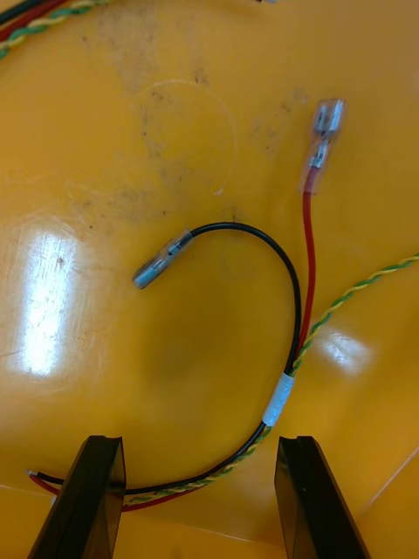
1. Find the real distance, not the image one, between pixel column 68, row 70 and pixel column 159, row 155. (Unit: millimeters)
It's about 28 mm.
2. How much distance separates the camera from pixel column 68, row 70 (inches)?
The camera is 3.2 in from pixel column 68, row 70.
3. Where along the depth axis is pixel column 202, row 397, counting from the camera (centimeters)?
Roughly 12.1 cm from the viewpoint.
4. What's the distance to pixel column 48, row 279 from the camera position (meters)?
Maybe 0.101 m.
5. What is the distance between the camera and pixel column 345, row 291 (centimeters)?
Its depth is about 10.7 cm.
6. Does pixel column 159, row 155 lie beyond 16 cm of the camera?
No.
